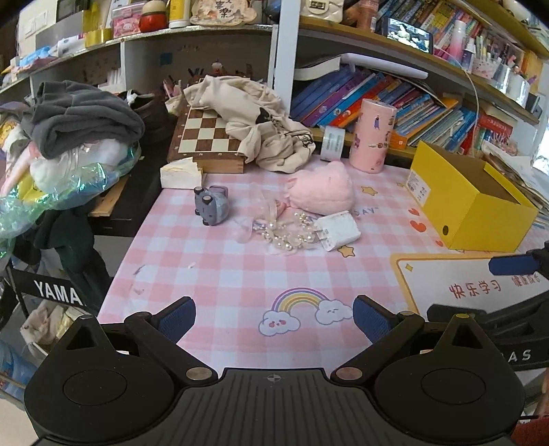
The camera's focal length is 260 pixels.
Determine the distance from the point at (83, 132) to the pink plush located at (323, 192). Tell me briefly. About 38.8cm apart.
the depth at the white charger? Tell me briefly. 34.0cm from the camera.
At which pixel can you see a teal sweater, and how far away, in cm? I can't see the teal sweater here.
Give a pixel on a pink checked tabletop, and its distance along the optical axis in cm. (220, 274), 30.1cm
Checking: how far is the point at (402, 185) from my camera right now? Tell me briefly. That's 54.2cm.
